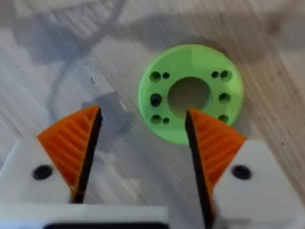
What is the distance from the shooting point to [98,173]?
0.267 m

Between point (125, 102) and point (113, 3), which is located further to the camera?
point (125, 102)

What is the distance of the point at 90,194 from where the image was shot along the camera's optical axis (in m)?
0.275

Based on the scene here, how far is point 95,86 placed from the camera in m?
0.240

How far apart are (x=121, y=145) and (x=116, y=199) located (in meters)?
0.064

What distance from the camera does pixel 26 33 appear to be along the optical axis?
22.8 centimetres

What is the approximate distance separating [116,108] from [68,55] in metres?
0.067

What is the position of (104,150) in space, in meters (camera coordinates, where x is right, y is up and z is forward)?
(-0.049, -0.037, 0.258)

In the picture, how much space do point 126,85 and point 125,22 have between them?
0.185 feet

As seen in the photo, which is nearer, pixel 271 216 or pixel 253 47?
pixel 271 216

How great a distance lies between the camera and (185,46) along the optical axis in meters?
0.211

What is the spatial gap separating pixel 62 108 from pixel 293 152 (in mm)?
225

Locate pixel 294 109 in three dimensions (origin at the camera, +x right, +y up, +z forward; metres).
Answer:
(0.127, 0.005, 0.238)

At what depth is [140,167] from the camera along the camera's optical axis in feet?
0.860

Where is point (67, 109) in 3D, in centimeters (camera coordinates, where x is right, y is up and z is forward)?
(-8.3, 0.4, 24.7)

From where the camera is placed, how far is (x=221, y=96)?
225 mm

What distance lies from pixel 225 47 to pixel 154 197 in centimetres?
16.5

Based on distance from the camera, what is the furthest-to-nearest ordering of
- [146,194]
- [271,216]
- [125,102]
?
[146,194] → [125,102] → [271,216]

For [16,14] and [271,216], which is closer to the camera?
[271,216]

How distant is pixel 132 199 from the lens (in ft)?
0.899

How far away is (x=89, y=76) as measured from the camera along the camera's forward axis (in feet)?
0.778

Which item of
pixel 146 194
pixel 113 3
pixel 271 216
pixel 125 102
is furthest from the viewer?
pixel 146 194

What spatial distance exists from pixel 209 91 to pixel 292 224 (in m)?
0.119
